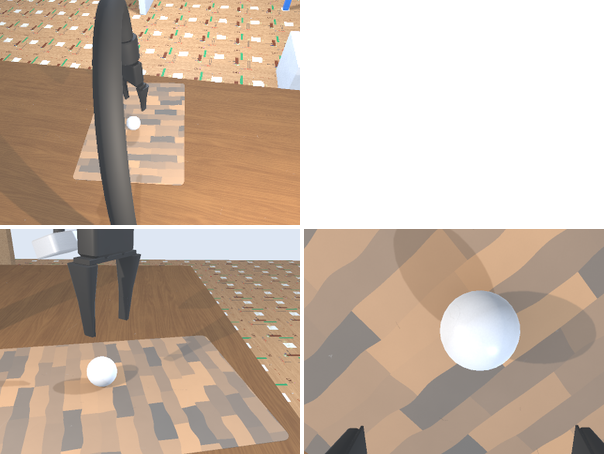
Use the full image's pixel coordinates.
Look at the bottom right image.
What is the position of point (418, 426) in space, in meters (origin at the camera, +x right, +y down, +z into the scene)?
(-0.024, 0.058, 0.213)

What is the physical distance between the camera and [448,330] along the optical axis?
0.152m

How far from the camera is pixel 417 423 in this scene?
8.37 inches

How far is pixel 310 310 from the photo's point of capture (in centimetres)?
19.2

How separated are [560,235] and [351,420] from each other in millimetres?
177

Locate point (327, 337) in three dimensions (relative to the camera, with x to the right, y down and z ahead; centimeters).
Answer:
(-7.7, -0.3, 19.7)

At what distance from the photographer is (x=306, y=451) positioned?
0.227 m

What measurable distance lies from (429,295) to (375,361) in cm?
5.5

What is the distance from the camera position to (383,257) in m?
0.178

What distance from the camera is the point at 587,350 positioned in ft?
0.611

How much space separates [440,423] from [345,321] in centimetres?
9.0

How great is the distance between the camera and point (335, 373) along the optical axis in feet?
0.672

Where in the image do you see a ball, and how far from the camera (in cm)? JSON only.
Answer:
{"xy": [480, 331], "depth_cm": 14.4}

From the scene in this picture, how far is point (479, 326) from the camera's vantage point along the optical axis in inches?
5.68
